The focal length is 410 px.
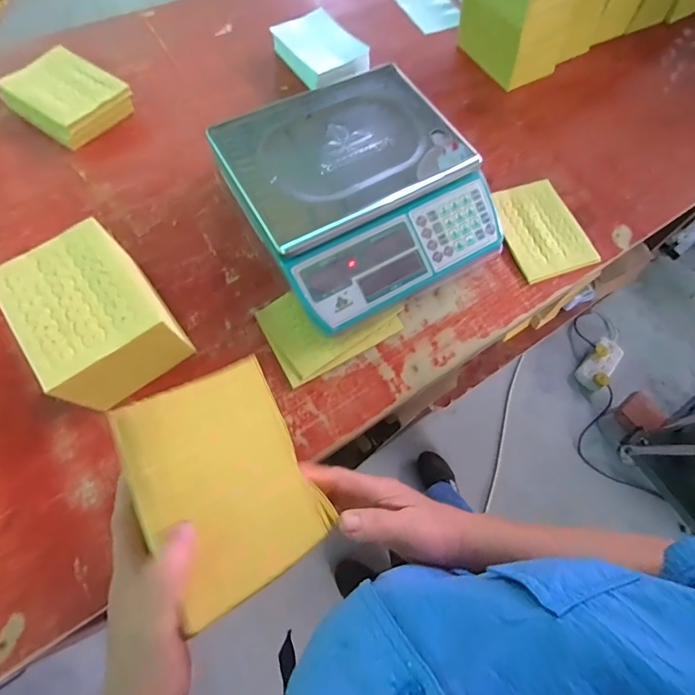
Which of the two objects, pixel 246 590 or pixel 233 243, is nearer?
pixel 246 590

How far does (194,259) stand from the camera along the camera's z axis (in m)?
0.58

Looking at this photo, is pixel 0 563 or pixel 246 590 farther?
pixel 0 563

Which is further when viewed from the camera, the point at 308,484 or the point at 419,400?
the point at 419,400

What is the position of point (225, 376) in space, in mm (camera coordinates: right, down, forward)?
(-100, 22, 363)

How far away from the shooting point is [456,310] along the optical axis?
54.0 cm

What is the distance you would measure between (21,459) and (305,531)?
1.231ft

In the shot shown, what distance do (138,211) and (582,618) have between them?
0.67 m

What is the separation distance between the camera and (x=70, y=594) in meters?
0.46

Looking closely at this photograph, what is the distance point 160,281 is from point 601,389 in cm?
140.3

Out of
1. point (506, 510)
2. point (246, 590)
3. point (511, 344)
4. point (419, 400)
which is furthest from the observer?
point (506, 510)

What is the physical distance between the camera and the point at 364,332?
1.752ft

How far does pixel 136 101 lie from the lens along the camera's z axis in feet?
2.25

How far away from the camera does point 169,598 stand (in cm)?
28.8

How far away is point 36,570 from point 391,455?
3.314 feet

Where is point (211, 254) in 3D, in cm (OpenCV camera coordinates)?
(-18.6, -13.3, 58.5)

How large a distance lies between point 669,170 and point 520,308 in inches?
15.32

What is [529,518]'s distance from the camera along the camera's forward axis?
128.6cm

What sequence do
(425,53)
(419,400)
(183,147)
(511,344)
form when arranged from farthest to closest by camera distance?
1. (511,344)
2. (419,400)
3. (425,53)
4. (183,147)

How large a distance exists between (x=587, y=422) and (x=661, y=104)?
0.99 meters

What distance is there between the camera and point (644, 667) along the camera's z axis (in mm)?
183

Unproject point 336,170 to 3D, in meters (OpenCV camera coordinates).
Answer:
(-0.012, -0.228, 0.506)

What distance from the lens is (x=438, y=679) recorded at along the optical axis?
0.718 feet
